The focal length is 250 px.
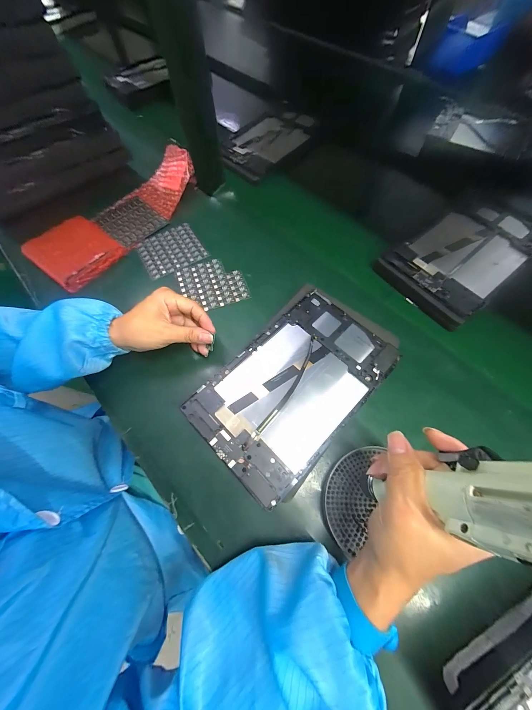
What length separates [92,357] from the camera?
29.6 cm

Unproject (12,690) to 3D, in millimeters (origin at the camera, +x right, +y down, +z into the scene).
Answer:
(-150, 198, 148)

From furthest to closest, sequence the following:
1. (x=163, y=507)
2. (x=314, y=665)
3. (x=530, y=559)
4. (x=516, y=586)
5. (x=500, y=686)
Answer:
1. (x=163, y=507)
2. (x=516, y=586)
3. (x=500, y=686)
4. (x=314, y=665)
5. (x=530, y=559)

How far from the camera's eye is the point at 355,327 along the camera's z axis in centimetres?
33.6

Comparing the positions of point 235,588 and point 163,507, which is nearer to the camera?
point 235,588

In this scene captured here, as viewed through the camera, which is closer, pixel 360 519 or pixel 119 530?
pixel 360 519

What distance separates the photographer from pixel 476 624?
0.774 feet

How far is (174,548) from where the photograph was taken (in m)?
0.359

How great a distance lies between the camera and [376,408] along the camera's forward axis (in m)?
0.320

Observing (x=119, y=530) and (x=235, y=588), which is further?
(x=119, y=530)

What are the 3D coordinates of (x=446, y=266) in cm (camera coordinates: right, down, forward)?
(27.4, -13.4, 38.2)

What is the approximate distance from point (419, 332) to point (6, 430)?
500mm

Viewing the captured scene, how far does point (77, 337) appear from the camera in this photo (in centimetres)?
26.8

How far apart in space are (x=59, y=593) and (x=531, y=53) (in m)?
1.334

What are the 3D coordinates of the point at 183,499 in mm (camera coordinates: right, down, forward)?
(-92, 161, 282)

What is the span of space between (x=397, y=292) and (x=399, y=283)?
13 millimetres

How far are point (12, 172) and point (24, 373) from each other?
339 mm

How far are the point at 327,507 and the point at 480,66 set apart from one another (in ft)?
3.698

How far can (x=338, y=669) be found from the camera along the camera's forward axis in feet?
0.494

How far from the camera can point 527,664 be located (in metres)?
0.184

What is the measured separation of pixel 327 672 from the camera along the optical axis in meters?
0.150

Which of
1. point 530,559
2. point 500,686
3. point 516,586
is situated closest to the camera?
point 530,559

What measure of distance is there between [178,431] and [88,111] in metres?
0.520
